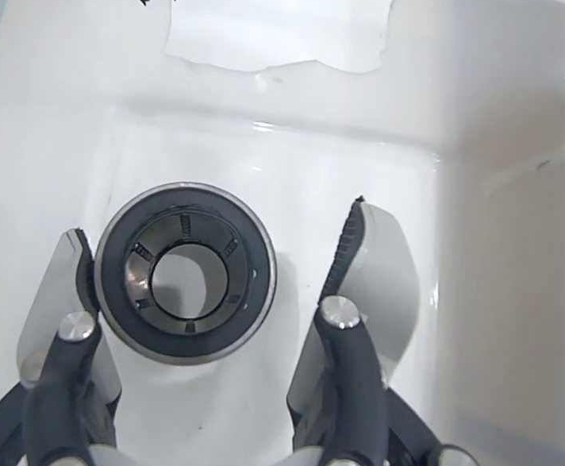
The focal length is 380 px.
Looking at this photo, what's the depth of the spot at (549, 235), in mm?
143
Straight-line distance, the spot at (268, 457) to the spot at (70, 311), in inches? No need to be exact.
5
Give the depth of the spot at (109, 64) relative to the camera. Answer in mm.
152
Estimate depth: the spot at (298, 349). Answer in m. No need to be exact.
0.18
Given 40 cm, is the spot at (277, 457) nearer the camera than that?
yes
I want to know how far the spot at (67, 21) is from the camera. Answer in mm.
121
